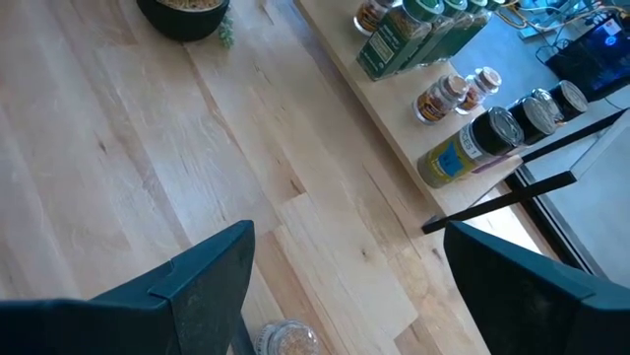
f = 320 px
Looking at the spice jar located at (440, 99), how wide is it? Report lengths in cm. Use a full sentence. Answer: The spice jar located at (440, 99) has a width of 4.0 cm.
